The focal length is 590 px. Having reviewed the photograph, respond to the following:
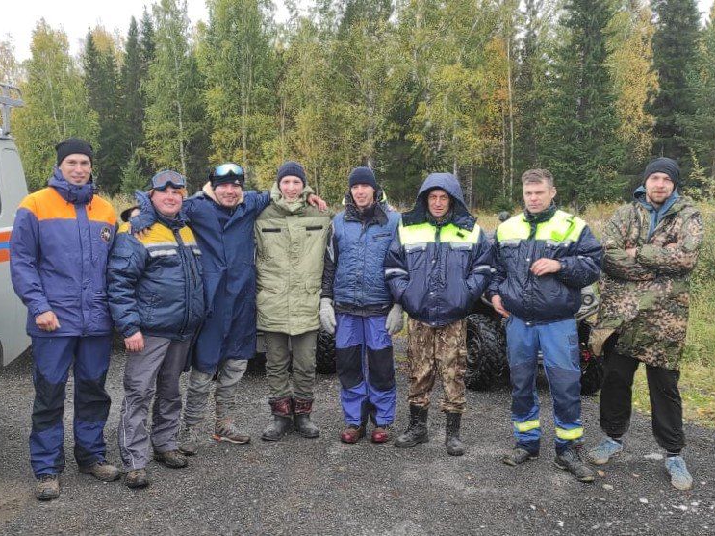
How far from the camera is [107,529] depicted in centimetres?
323

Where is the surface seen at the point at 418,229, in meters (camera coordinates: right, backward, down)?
(0.45, -4.37, -0.29)

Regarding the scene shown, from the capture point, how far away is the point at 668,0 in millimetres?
29108

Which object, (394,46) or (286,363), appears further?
(394,46)

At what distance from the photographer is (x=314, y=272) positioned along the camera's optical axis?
450 centimetres

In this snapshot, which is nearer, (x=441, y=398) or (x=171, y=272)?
(x=171, y=272)

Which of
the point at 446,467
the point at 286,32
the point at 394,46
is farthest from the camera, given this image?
the point at 286,32

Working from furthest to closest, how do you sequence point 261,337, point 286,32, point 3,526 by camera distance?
point 286,32 > point 261,337 > point 3,526

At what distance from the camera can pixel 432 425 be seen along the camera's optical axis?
16.0 ft

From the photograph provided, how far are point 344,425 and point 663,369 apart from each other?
2.43 m

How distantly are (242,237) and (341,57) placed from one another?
1922cm

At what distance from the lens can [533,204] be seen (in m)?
4.00

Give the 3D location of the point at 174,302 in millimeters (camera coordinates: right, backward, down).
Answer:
(-1193, -3816, 226)

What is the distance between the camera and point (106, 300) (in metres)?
3.70

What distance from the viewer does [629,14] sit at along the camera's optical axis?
1112 inches

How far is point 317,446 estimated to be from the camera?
444 cm

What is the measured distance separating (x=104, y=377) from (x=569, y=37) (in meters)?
24.2

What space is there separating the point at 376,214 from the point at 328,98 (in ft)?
63.1

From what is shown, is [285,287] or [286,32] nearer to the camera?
[285,287]

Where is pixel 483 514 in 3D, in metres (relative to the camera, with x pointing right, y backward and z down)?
(0.74, -3.43, 1.44)

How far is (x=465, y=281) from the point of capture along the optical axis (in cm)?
424

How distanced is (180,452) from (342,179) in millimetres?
20022

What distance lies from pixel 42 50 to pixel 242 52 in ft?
42.5
